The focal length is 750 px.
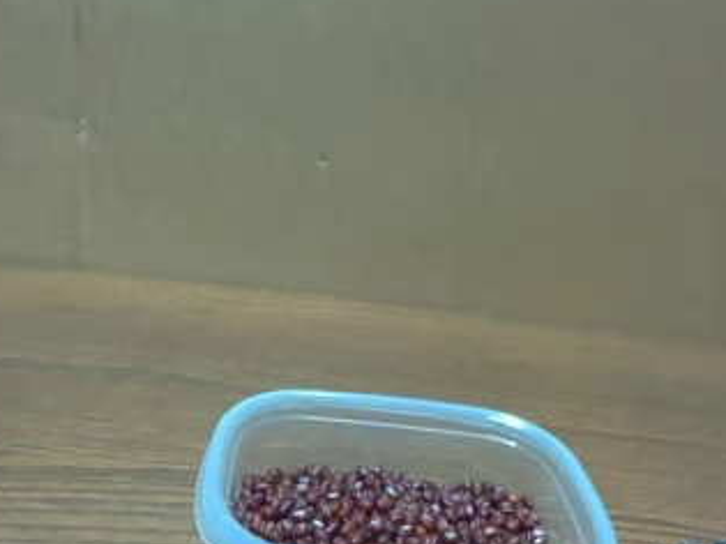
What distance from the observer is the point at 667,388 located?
0.561 m

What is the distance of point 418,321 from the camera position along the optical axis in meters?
0.609

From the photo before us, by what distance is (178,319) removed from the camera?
553mm

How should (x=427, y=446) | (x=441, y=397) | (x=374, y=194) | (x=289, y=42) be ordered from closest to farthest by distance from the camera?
(x=427, y=446) → (x=441, y=397) → (x=289, y=42) → (x=374, y=194)

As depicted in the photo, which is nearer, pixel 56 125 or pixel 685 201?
pixel 56 125

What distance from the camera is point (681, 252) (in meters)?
0.638

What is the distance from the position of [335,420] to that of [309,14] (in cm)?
33.8

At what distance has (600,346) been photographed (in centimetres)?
61.1

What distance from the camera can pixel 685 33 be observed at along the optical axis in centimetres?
57.9

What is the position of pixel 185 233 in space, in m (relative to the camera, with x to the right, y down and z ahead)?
(-0.147, -0.031, 0.611)

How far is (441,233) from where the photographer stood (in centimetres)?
62.2

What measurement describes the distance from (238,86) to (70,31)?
13.2cm

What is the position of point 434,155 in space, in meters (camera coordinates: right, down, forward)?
(0.054, -0.090, 0.600)

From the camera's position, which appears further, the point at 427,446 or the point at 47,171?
the point at 47,171

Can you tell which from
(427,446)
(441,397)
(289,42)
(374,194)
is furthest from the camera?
(374,194)

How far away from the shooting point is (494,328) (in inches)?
24.24

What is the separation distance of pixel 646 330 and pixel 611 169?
144mm

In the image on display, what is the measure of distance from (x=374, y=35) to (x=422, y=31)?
0.035 meters

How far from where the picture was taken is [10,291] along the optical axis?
55.5cm

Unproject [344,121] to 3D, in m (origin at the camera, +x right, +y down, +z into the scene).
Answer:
(-0.016, -0.115, 0.587)

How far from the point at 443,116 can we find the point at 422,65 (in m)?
0.041

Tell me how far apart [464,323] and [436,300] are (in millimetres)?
37

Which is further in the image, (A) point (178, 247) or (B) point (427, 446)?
(A) point (178, 247)
